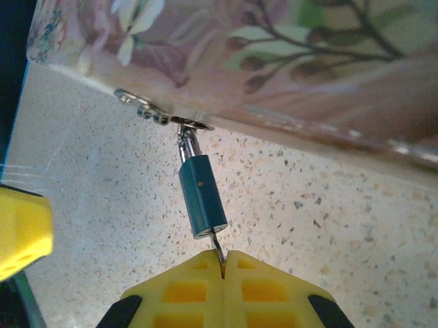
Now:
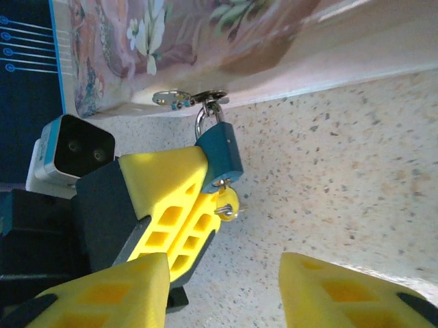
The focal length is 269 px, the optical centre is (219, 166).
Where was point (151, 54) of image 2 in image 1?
[132, 34]
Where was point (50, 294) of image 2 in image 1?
on the gripper
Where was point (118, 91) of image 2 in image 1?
[76, 57]
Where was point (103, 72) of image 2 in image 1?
[70, 20]
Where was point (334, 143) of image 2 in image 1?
[315, 234]
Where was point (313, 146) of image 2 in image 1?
[289, 223]
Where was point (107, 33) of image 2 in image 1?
out of view
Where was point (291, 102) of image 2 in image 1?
[287, 160]
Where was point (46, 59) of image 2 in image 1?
out of view
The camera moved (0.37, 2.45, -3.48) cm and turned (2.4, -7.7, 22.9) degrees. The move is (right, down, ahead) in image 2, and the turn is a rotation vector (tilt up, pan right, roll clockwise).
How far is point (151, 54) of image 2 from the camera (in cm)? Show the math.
In image 1: (132, 34)
Lens distortion: small
Without the rotation = (132, 34) rotated by (-2.4, 7.7, -22.9) degrees = (132, 87)
Shift in y = 87 − 54 = 33 px
Pixels from centre = 87 − 166 = -79 px
Depth = (focal length × move down − pixels from centre × move ahead) / shift = (269 × 2.45 − (-79) × (-3.48)) / 33 = (659.05 − 274.92) / 33 = 384.13 / 33 = 11.6 cm
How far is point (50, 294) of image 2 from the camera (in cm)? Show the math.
In image 1: it moves with the camera, so can't triangulate
Depth ≈ 6.5 cm
